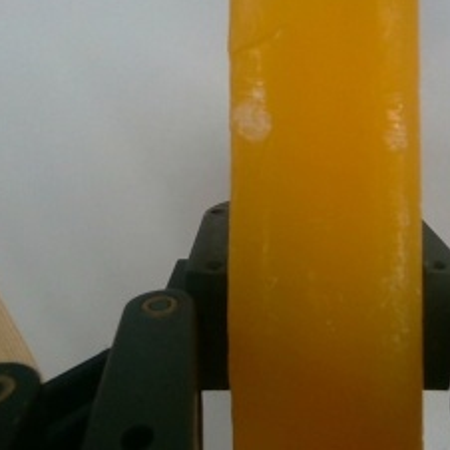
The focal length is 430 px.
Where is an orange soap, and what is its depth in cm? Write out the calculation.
Pixel: (325, 110)
Edges: (231, 211), (419, 211)
Size in the image = 419 − 231 = 188 px
Physical size ≈ 3.1 cm
Depth = focal length × physical size / size in the image = 430 × 3.1 / 188 = 7.1 cm
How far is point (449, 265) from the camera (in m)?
0.080
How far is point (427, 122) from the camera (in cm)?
19.5
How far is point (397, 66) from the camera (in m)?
0.069
